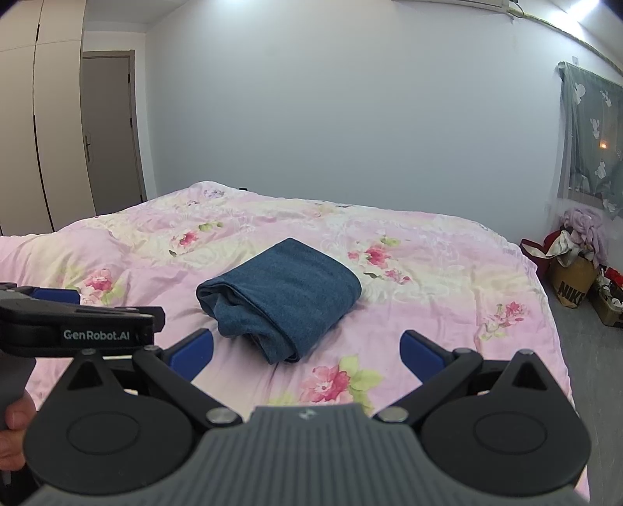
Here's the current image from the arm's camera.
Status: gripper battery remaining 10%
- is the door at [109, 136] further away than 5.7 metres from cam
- No
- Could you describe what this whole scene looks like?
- This is a bedroom with pale walls, seen over the dark jaws of a gripper marked GenrobotAI. A folded piece of dark blue fabric rests on a pink floral cover, with tall cabinets and a grey door at the back left. On the right, a patterned curtain hangs above some boxes and cloth items on the floor.
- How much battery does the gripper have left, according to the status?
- The gripper has 10% of its battery left.
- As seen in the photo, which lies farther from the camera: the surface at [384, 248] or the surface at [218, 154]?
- The surface at [218, 154]
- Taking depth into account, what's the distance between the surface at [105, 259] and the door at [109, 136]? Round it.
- 2.8 metres
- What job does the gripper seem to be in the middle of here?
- It seems to be folding or handling a piece of clothing.
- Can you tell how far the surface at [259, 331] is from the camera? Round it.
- 0.4 metres
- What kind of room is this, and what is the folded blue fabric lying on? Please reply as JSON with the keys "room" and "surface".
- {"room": "bedroom", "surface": "bed with a pink floral cover"}
